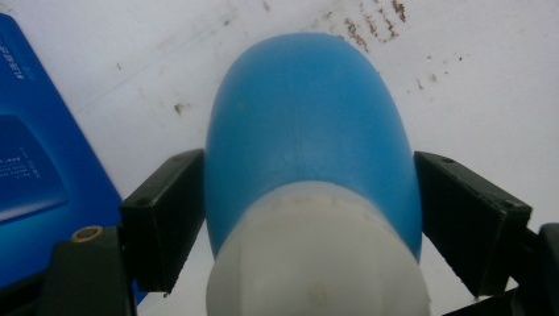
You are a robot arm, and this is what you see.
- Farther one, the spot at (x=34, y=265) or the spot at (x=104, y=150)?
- The spot at (x=104, y=150).
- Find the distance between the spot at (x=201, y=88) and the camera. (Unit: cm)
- 22.4 centimeters.
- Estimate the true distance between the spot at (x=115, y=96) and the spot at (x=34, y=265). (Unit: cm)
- 13.1 centimeters.
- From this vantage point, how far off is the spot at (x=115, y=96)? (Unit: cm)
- 23.1 centimeters.
